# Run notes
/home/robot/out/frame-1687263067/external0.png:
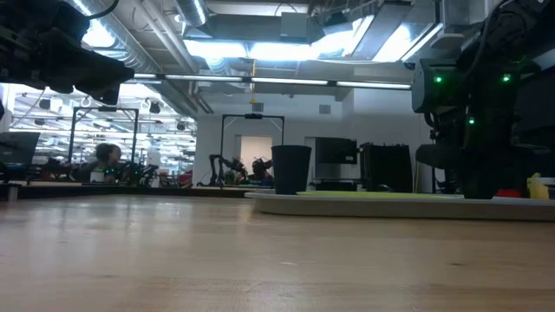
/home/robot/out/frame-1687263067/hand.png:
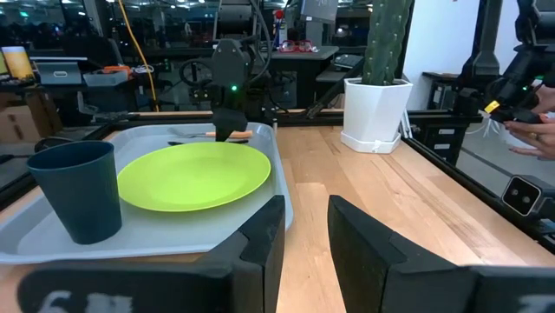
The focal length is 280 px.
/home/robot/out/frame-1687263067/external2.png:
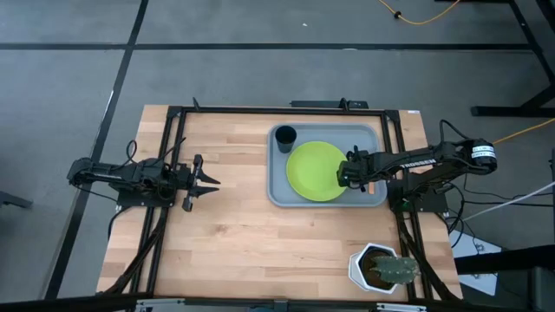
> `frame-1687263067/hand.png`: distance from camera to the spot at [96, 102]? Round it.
228 centimetres.
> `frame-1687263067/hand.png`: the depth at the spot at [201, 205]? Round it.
39 centimetres.
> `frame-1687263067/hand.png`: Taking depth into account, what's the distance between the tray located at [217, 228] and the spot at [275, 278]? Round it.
30 centimetres.
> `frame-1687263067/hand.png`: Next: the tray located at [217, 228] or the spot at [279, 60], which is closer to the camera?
The tray located at [217, 228].
